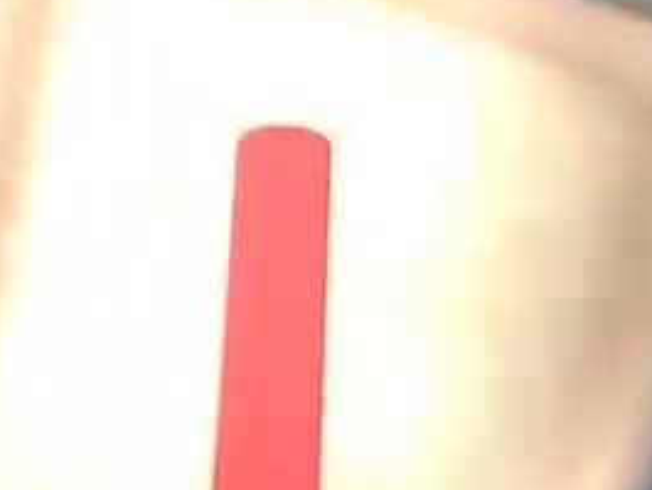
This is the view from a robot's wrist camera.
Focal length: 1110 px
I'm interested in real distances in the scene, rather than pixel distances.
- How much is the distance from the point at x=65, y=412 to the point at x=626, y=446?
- 0.097 m
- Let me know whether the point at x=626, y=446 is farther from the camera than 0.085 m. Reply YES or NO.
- YES
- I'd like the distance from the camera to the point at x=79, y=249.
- 0.188 m
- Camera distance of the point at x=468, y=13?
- 0.178 m
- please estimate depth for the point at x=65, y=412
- 0.191 m
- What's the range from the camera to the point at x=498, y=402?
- 0.191 m
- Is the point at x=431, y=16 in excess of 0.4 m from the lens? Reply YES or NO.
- NO
